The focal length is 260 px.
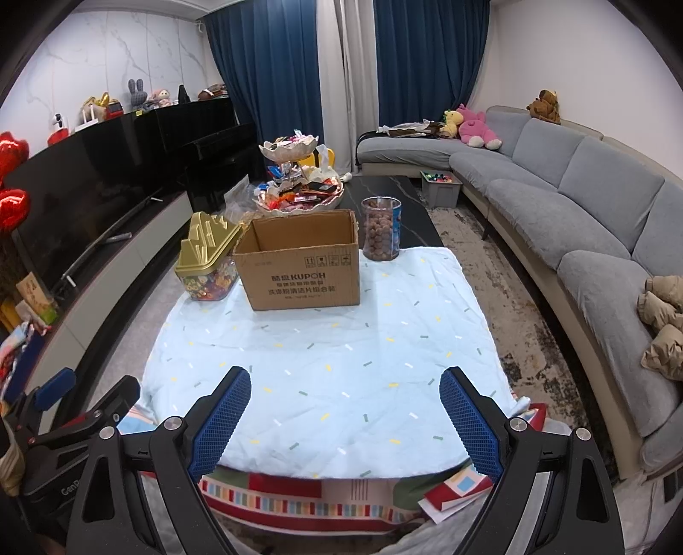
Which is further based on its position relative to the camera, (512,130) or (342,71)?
(342,71)

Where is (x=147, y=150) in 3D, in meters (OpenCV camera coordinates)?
(-1.473, -1.066, 1.319)

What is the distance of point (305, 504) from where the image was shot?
0.36 m

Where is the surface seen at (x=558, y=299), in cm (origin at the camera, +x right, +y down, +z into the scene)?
(81.3, 1.9, 76.3)

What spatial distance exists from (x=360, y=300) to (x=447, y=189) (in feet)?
5.07

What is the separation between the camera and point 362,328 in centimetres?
49.8

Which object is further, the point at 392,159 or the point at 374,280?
the point at 392,159

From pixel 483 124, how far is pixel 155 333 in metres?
2.96

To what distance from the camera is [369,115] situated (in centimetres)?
229.0

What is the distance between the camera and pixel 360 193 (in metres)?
1.03

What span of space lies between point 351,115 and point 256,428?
2.74 metres

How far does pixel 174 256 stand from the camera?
159.5 centimetres

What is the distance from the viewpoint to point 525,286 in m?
1.11

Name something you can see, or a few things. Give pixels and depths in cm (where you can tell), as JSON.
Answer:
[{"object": "long grey sofa", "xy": [576, 205]}, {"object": "gold lid", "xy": [209, 265], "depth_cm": 52.9}, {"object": "open brown cardboard box", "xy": [298, 266], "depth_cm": 47.1}, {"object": "light blue cloth", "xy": [328, 354], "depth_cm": 45.8}]

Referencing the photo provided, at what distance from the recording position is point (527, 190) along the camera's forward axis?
1.01 meters

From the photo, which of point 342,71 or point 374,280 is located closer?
point 374,280

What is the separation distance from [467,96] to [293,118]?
6.151 ft

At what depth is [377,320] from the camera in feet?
1.67
